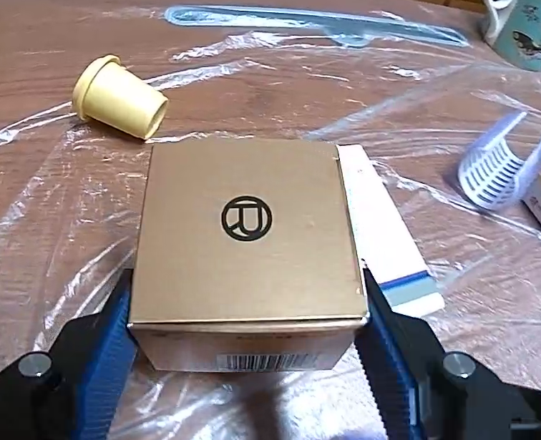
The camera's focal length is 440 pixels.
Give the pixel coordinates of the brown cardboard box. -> column 244, row 238
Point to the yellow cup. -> column 120, row 97
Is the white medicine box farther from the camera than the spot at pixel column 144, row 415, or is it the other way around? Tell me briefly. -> I think the white medicine box.
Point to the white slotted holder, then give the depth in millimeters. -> column 498, row 167, 225 millimetres
